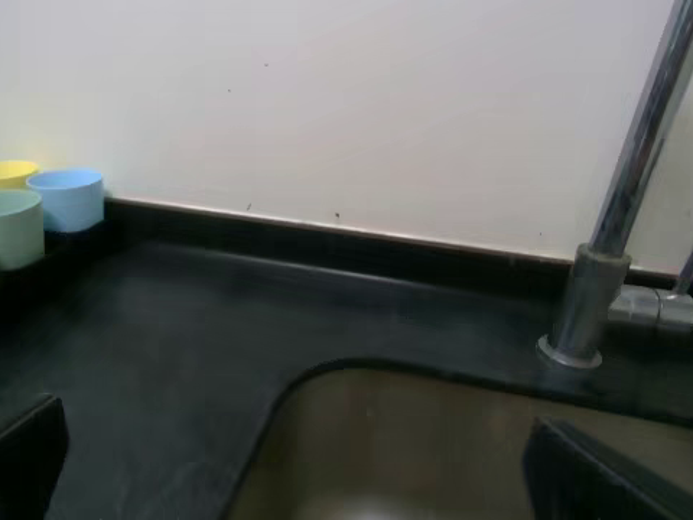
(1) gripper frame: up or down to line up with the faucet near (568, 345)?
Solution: down
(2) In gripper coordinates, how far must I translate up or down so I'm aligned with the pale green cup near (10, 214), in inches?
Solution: 3.2 inches down
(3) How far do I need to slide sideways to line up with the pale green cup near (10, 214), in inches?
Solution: 10.2 inches to the left
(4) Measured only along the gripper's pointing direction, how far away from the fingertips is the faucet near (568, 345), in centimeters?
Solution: 24.9 centimeters
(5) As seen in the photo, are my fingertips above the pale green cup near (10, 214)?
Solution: no
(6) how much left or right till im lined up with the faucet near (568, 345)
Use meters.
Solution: 0.223 meters to the right
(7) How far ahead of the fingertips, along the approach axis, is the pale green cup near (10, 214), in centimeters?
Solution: 31.4 centimeters
